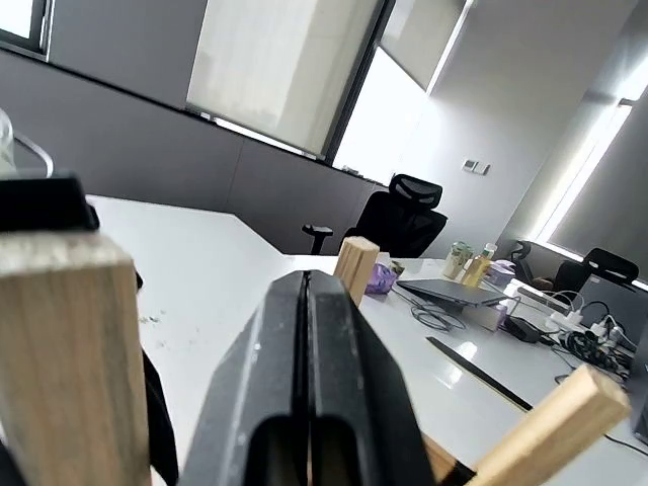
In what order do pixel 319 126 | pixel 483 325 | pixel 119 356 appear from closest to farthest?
pixel 119 356
pixel 483 325
pixel 319 126

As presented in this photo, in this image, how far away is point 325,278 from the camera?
0.087 meters

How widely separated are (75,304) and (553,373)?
968 mm

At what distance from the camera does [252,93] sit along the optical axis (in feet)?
5.191

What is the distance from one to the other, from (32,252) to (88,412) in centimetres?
4.6

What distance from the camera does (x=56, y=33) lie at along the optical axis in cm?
96.0

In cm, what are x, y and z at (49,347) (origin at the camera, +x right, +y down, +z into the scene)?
(-6.4, 2.1, 7.4)

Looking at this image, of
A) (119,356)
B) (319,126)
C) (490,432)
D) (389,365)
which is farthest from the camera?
(319,126)

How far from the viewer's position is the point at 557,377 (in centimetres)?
72.6

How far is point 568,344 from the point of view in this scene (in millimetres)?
931

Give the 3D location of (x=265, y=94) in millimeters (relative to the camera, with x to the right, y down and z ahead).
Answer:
(-269, -880, 1636)

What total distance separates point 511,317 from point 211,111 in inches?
59.48

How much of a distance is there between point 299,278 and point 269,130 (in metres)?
1.834

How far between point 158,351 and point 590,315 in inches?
57.25

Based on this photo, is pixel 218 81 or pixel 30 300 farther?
pixel 218 81

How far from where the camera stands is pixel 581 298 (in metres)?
1.203

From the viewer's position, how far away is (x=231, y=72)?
146.9 centimetres

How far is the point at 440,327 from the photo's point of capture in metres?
0.757

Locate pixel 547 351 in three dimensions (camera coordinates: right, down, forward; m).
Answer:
(0.655, 0.259, 0.873)

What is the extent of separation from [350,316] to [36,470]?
94 millimetres

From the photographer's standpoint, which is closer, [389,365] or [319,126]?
[389,365]

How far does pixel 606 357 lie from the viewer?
2.964ft

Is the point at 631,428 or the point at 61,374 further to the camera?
the point at 631,428
